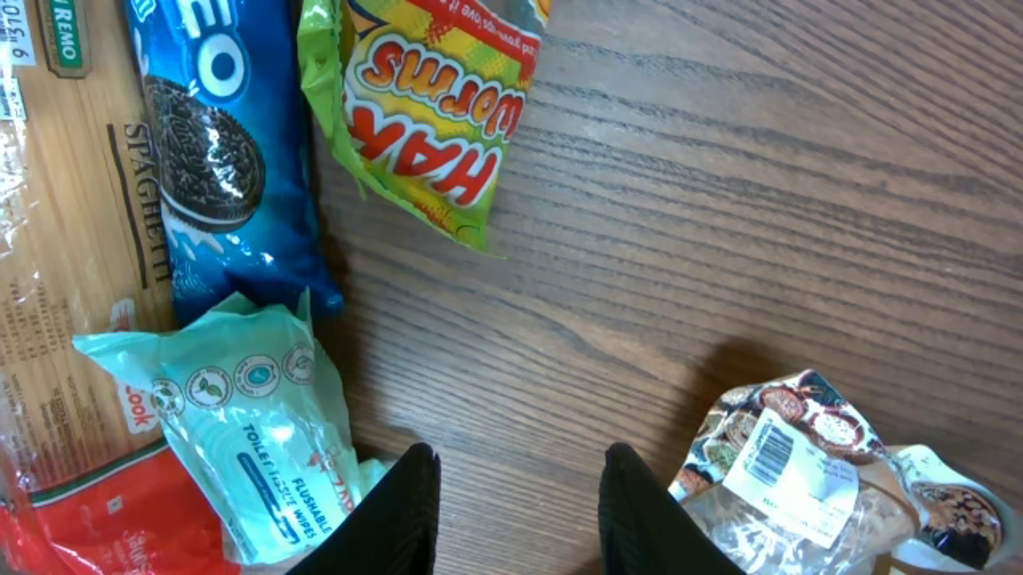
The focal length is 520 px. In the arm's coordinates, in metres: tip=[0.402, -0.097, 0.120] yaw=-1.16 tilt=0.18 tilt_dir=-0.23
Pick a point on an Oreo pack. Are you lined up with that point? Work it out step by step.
Oreo pack: pixel (214, 45)
Where the gripper would land: (479, 275)
Offset right in the image ≈ -0.078 m
Offset up in the image ≈ 0.082 m
Image right, in the arm's axes = (cos(yaw), sin(yaw)) = (cos(-1.16), sin(-1.16)) = (0.399, -0.917)
Image up, in the arm's axes = (-sin(yaw), cos(yaw)) = (0.917, 0.399)
Move = offset right × image right + offset up × image up = -0.078 × (0.399, -0.917) + 0.082 × (0.917, 0.399) = (0.044, 0.104) m
Target = tip + move = (0.402, -0.097) + (0.044, 0.104) = (0.446, 0.007) m
Length of the move = √(0.044² + 0.104²) = 0.113 m
Lined up (within 0.02 m)? 0.113 ≥ 0.02, so no
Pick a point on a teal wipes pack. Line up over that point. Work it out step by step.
Teal wipes pack: pixel (235, 374)
Where the gripper would land: (479, 275)
Offset right in the image ≈ -0.082 m
Offset up in the image ≈ -0.019 m
Image right, in the arm's axes = (cos(yaw), sin(yaw)) = (cos(-1.16), sin(-1.16)) = (0.399, -0.917)
Image up, in the arm's axes = (-sin(yaw), cos(yaw)) = (0.917, 0.399)
Move = offset right × image right + offset up × image up = -0.082 × (0.399, -0.917) + (-0.019) × (0.917, 0.399) = (-0.050, 0.068) m
Target = tip + move = (0.402, -0.097) + (-0.050, 0.068) = (0.352, -0.029) m
Length of the move = √((-0.050)² + 0.068²) = 0.084 m
Lined up before the move (within 0.02 m)? 0.084 ≥ 0.02, so no
